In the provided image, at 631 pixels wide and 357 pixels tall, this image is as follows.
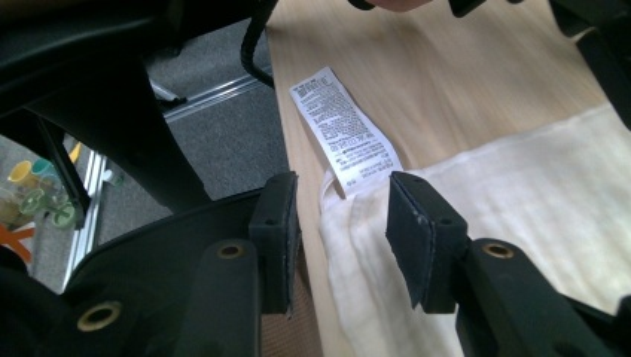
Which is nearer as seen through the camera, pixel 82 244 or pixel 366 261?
pixel 366 261

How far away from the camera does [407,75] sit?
185mm

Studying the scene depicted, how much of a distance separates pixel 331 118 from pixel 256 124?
99.9 cm

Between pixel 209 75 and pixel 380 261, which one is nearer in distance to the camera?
pixel 380 261

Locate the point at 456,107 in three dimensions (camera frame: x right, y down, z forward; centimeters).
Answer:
(7.2, -3.6, 16.4)

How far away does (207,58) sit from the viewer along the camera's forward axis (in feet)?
4.70

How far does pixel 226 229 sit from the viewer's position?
1.125ft

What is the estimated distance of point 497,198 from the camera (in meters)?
0.13

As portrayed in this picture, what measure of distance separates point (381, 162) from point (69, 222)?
1.29 m

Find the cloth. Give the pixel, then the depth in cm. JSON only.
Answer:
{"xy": [520, 194], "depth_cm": 13.3}

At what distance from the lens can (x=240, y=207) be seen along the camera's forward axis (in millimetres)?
354

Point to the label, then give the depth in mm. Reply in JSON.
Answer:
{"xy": [343, 130], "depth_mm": 172}

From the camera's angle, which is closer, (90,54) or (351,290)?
(351,290)

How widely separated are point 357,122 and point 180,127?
1.22 metres

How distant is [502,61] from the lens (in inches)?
6.72

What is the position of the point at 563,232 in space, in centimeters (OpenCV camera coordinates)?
(9.4, 2.1, 12.1)

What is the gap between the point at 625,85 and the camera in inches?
3.54

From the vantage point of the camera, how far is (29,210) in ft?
3.75

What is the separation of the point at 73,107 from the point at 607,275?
34.7cm
